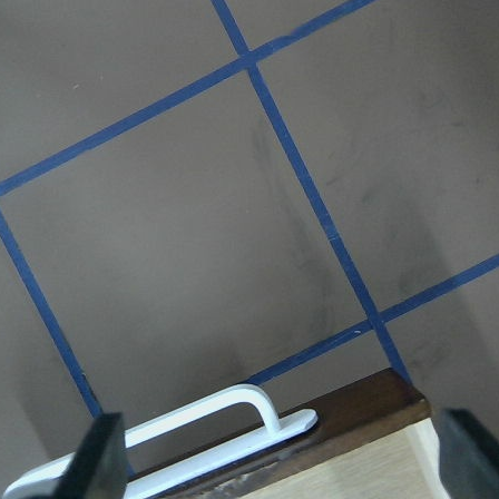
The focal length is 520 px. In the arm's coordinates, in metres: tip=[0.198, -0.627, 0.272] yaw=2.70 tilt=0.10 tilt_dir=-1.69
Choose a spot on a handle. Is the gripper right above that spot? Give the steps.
Handle: pixel (188, 413)
Where the gripper would land: (266, 302)
Error right in the image ≈ -0.047 m
Error up in the image ≈ -0.044 m
Image right, in the arm's axes = (cos(yaw), sin(yaw)) = (cos(2.70), sin(2.70)) = (-0.904, 0.427)
Image up, in the arm's axes = (-sin(yaw), cos(yaw)) = (-0.427, -0.904)
Move = error right * image right + error up * image up = -0.047 * (-0.904, 0.427) + (-0.044) * (-0.427, -0.904) = (0.061, 0.020) m
Target = tip + move = (0.198, -0.627) + (0.061, 0.020) = (0.259, -0.607) m
Length of the move = sqrt(0.061^2 + 0.020^2) = 0.064 m
Lined up (within 0.02 m)? 0.064 >= 0.02, so no
